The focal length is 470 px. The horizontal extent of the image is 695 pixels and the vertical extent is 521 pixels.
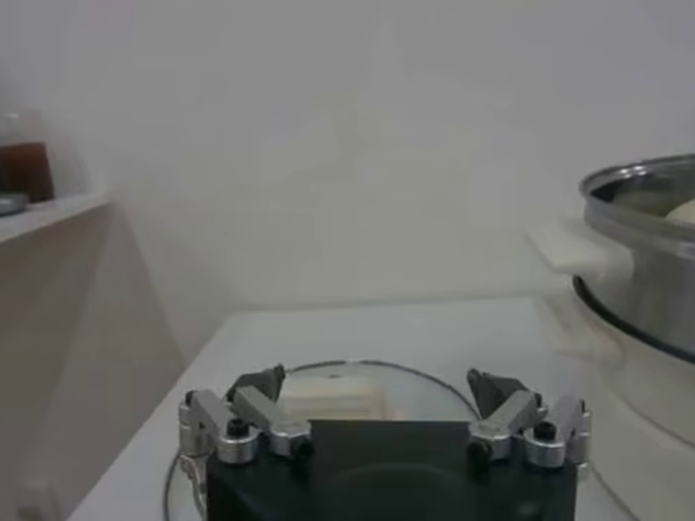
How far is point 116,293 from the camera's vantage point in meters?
0.767

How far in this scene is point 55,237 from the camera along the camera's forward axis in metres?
0.746

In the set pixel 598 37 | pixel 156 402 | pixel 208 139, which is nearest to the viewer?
pixel 598 37

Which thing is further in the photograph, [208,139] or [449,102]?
[208,139]

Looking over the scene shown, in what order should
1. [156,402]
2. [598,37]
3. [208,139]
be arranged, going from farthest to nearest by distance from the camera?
[156,402], [208,139], [598,37]

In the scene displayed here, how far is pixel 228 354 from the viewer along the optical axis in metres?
0.616

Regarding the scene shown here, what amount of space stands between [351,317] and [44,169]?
1.603ft

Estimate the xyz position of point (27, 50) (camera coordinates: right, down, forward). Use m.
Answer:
(-0.448, -0.294, 0.660)

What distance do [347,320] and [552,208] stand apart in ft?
1.074

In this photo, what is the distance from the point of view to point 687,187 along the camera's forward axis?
0.387 meters

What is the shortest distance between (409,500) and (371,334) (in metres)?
0.497

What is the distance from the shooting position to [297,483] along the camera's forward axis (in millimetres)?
132

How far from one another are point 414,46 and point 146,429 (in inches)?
21.73

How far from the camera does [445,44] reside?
592 millimetres

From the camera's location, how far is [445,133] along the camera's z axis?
2.055ft

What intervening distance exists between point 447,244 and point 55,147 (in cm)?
59.8

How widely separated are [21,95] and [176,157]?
24.0cm

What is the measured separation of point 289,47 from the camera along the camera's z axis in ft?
2.019

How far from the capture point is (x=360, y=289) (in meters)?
0.710

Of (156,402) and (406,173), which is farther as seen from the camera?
(156,402)

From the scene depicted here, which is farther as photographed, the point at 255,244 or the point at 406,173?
the point at 255,244

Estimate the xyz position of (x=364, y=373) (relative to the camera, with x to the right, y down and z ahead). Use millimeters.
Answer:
(20, 130, 536)

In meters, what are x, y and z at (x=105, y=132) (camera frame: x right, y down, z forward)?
(-0.352, -0.186, 0.683)
